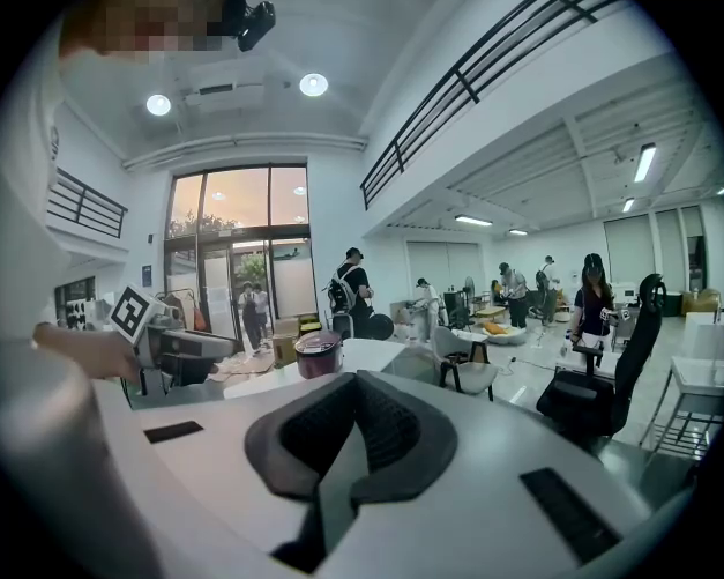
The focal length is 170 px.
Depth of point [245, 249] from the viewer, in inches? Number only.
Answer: 132.2
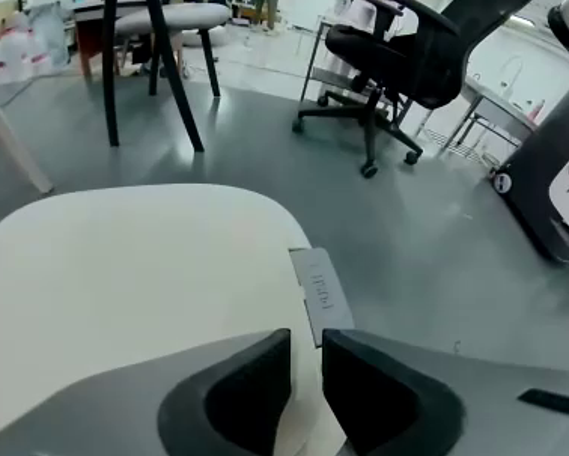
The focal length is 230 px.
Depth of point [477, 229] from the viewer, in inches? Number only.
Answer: 33.7
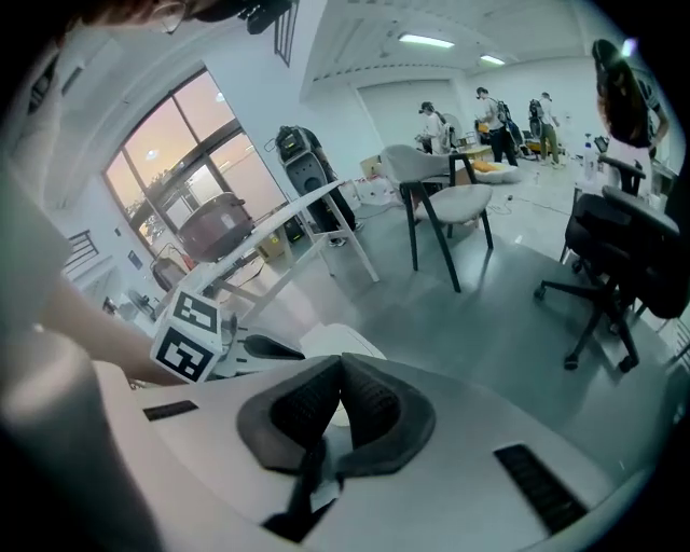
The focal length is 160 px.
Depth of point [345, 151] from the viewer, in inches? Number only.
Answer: 115.2
